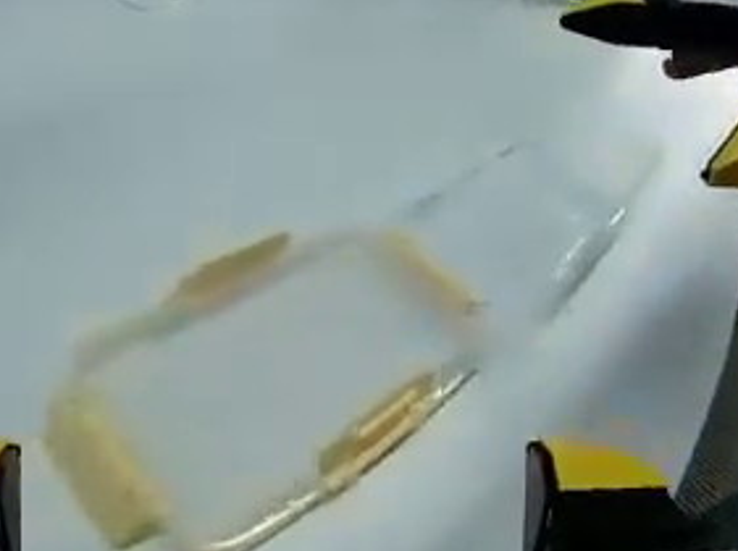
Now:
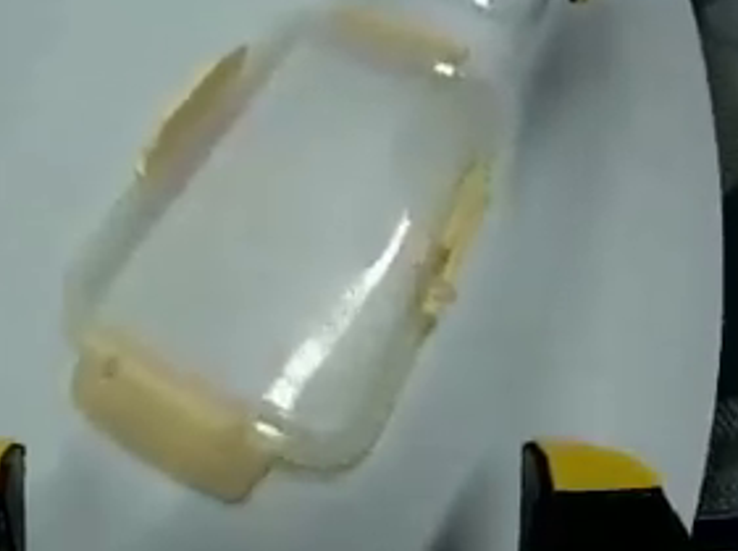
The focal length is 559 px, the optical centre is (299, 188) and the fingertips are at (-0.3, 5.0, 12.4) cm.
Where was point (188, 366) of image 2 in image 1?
[133, 442]
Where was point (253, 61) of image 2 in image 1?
[295, 250]
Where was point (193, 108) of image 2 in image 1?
[229, 264]
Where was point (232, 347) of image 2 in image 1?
[173, 445]
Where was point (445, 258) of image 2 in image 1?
[360, 452]
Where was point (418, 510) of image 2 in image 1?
out of view
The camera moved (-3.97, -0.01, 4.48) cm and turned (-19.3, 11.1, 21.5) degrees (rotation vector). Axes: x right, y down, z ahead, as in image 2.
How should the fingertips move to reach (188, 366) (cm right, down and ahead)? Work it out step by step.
Match in image 1: (133, 442)
Lens distortion: noticeable, but triangulation still works here
With the camera's turn undone = (133, 442) rotated by (19.3, -11.1, -21.5) degrees = (103, 309)
Disparity in x = 103 - 188 = -85 px
Pixels from centre = 103 - 299 = -196 px
Depth = (focal length * move right - pixels from centre * move ahead) / disparity = (559 * (-3.97) - (-196) * 4.48) / (-85) = (-2219.23 - (-878.08)) / (-85) = -1341.15 / (-85) = 15.8 cm
Right of the camera ≈ -3.3 cm
Down from the camera ≈ 5.3 cm
From the fingertips = (right, down, depth) - fingertips = (-3.3, 5.3, 15.8) - (-0.3, 5.0, 12.4) = (-3.0, 0.3, 3.4) cm
Is that point where the fingertips would close? no
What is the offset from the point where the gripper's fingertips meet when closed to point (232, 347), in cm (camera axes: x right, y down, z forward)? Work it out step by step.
Match in image 1: (173, 445)
Lens distortion: noticeable, but triangulation still works here
With the camera's turn undone = (173, 445) rotated by (19.3, -11.1, -21.5) degrees = (140, 296)
Disparity in x = 140 - 232 = -92 px
Pixels from centre = 140 - 299 = -159 px
Depth = (focal length * move right - pixels from centre * move ahead) / disparity = (559 * (-3.97) - (-159) * 4.48) / (-92) = (-2219.23 - (-712.32)) / (-92) = -1506.91 / (-92) = 16.4 cm
Right of the camera = (x - centre x) * depth / focal length = (232 - 299) * 16.4 / 559 = -2.0 cm
Down from the camera = (y - centre y) * depth / focal length = (347 - 188) * 16.4 / 559 = 4.7 cm
From the fingertips = (right, down, depth) - fingertips = (-2.0, 4.7, 16.4) - (-0.3, 5.0, 12.4) = (-1.7, -0.3, 4.0) cm
Is that point where the fingertips would close? no
